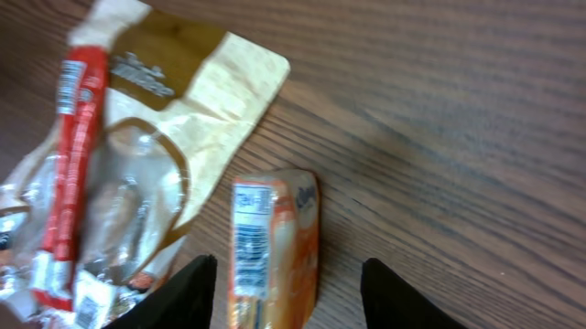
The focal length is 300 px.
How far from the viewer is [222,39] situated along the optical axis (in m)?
0.179

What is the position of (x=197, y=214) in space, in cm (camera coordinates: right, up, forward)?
(-5.8, -3.2, 18.5)

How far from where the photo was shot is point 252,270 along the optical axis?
11.0 cm

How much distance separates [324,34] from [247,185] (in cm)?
10.5

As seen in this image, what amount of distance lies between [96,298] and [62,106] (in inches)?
4.52

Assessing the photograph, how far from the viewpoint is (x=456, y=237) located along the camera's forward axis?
0.466 feet

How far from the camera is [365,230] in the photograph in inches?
6.09

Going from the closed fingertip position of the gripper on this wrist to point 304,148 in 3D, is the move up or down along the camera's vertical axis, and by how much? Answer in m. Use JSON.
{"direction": "up", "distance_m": 0.043}

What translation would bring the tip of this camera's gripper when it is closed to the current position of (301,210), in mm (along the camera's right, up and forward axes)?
(5, 15, 30)

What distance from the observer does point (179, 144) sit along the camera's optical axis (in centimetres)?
16.5

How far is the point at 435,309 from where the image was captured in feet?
0.203

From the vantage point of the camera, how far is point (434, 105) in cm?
14.7

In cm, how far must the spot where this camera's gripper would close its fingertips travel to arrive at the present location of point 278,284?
2.1

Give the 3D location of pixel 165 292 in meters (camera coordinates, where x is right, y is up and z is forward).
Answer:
(-0.029, -0.030, 0.068)

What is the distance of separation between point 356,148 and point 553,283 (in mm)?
105

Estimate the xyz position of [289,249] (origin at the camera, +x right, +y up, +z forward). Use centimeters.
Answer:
(0.0, -3.3, 11.3)

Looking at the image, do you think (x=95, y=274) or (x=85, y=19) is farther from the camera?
(x=85, y=19)

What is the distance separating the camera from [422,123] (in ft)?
0.488

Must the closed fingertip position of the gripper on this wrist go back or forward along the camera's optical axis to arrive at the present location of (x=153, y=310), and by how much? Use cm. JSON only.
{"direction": "back", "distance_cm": 3.4}

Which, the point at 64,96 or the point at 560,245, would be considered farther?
the point at 64,96

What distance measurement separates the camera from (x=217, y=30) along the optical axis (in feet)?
0.602

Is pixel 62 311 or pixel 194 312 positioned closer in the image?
pixel 194 312

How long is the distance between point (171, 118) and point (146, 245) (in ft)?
0.252

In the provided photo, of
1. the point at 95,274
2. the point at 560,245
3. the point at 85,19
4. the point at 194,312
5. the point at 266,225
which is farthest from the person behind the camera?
the point at 85,19

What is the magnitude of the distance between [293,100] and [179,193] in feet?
0.283

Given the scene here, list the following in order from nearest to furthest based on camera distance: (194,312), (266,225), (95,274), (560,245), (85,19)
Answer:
(194,312)
(266,225)
(560,245)
(95,274)
(85,19)

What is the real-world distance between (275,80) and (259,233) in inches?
3.75
